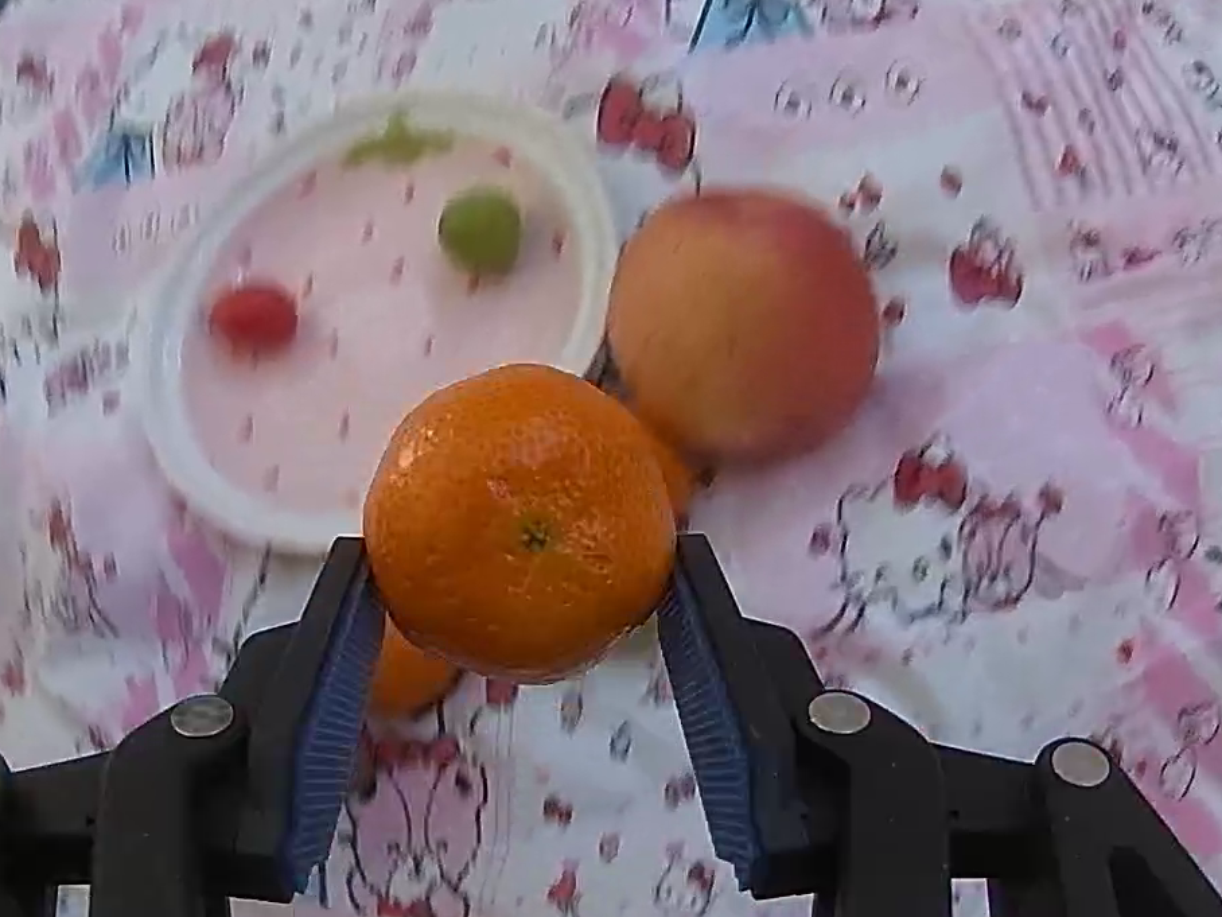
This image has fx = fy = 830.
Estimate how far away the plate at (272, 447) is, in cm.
31.8
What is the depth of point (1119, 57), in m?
0.24
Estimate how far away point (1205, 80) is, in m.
0.23
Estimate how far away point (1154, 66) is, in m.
0.24
